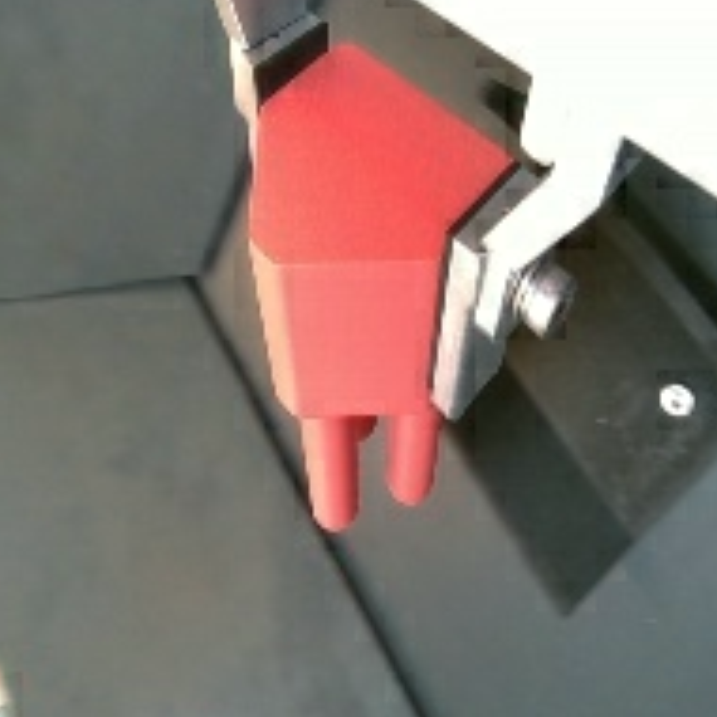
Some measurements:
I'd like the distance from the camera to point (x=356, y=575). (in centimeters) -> 36.3 centimeters.
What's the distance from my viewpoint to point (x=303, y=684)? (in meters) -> 0.339 meters.
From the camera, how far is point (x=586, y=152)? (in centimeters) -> 9.0 centimeters.
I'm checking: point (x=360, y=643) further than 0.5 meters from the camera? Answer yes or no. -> No.
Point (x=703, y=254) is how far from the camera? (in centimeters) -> 23.7 centimeters.
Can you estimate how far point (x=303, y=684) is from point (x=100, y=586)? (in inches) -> 5.5 inches.
